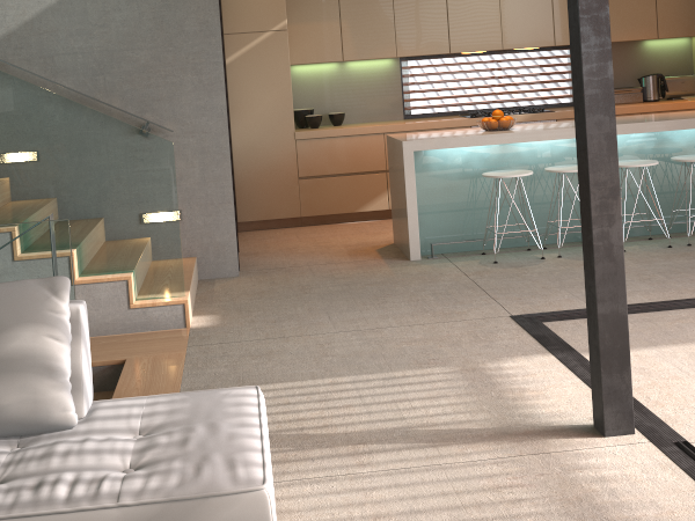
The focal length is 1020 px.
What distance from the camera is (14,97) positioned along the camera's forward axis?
596 centimetres

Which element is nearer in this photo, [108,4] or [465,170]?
[108,4]

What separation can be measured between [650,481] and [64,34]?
5.21 meters

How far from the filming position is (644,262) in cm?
717

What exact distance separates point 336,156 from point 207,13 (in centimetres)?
265

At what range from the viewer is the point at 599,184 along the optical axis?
155 inches

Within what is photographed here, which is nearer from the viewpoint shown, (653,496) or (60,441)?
(60,441)

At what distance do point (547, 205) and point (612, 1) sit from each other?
3.01 metres

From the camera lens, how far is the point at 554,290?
6.55 m

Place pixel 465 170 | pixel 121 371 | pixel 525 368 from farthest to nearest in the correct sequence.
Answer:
pixel 465 170, pixel 121 371, pixel 525 368

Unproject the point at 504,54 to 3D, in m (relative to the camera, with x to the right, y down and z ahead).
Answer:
(1.62, -2.10, 10.39)

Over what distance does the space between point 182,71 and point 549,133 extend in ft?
9.15

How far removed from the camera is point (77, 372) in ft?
11.7

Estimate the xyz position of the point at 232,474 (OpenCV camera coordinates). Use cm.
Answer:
(-32, 58, 295)

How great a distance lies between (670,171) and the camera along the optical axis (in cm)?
805

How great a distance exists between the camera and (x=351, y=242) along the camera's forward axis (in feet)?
28.6

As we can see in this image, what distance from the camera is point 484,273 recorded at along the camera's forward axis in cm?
716

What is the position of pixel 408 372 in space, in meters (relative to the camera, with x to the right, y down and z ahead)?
(0.29, 0.53, 5.10)

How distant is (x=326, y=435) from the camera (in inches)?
171

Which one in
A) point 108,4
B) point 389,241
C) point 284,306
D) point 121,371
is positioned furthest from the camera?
point 389,241

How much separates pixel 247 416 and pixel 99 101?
14.2 feet

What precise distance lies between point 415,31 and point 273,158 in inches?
72.4

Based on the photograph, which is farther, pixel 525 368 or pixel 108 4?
pixel 108 4
